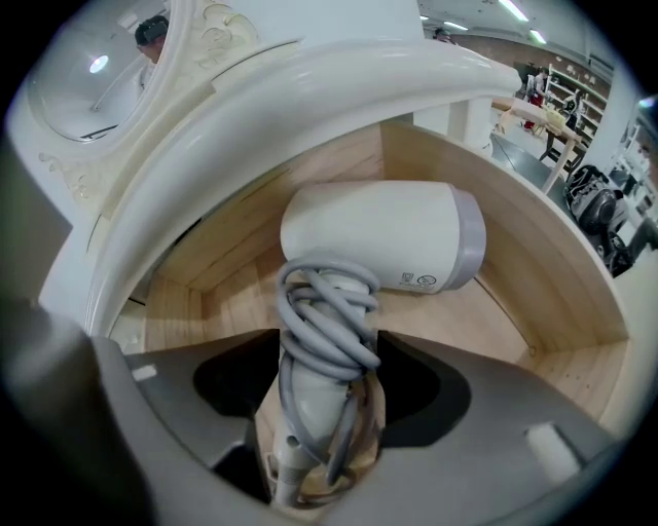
Input: How far is the surface at 335,204 from me, looking through this camera?
(a) 9 cm
(b) 13 cm
Output: (a) 9 cm
Input: Compute the depth of the surface at 422,323 in camera coordinates.
(a) 11 cm
(b) 23 cm
(c) 33 cm
(d) 16 cm
Output: (a) 11 cm
Input: In this picture, how far from the camera is the white hair dryer at 380,241?
(a) 8 cm
(b) 6 cm
Output: (a) 8 cm
Input: What distance separates the surface at 425,282 from the white hair dryer at 380,241?
(a) 21 cm
(b) 12 cm
(c) 4 cm
(d) 7 cm
Output: (c) 4 cm
Input: Can you estimate how far the surface at 399,188 is from the surface at 425,155?
(a) 6 cm
(b) 10 cm
Output: (a) 6 cm
